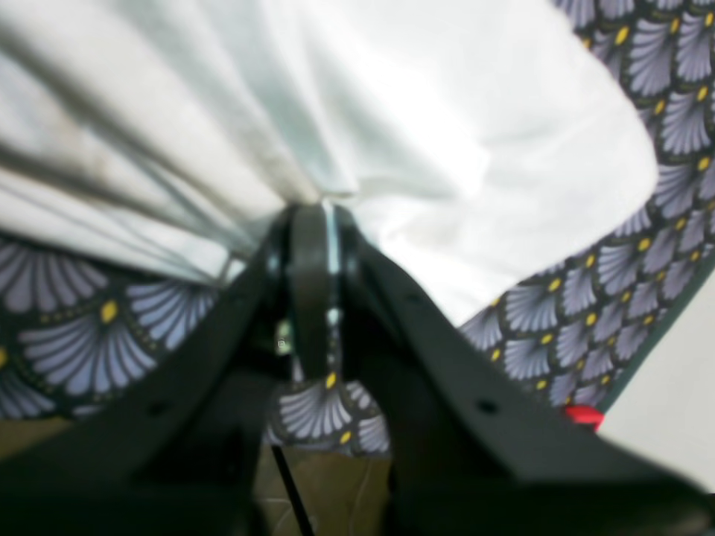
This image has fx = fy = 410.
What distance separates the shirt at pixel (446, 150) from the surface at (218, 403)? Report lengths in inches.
3.5 inches.
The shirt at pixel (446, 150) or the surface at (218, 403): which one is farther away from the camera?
The shirt at pixel (446, 150).
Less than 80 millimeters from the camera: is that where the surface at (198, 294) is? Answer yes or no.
No.
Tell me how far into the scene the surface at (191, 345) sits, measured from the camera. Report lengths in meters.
0.070 meters.
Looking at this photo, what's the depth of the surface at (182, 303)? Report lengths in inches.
4.5 inches.
